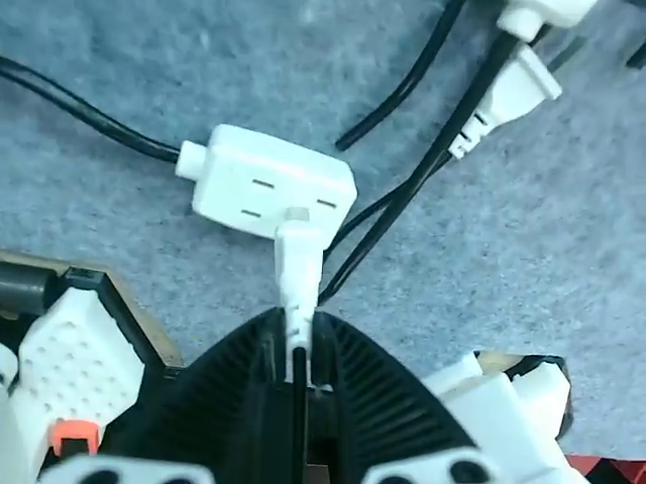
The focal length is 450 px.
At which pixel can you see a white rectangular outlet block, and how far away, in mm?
(263, 183), 141 mm

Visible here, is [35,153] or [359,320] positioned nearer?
[35,153]

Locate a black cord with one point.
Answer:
(91, 115)

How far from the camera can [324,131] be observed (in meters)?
0.154

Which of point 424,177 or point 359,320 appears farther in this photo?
point 359,320

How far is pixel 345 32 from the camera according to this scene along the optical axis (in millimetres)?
137

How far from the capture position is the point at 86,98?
13.8 cm

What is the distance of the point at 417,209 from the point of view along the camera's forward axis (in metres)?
0.177

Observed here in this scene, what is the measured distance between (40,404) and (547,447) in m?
0.208

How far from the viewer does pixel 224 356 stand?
0.339ft

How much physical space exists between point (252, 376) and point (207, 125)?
8.5 cm

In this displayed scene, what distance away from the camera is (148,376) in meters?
0.204

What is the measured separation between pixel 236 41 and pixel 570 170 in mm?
132

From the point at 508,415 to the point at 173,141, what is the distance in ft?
0.567

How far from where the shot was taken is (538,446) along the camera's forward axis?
0.184 m

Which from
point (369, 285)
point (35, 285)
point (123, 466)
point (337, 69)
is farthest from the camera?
point (369, 285)

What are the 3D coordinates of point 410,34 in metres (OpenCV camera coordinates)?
(0.023, -0.064, 0.140)

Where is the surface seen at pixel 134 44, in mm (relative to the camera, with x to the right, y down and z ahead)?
(-57, -57, 131)

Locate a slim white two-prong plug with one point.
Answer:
(299, 263)

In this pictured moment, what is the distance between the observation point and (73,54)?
0.131 metres
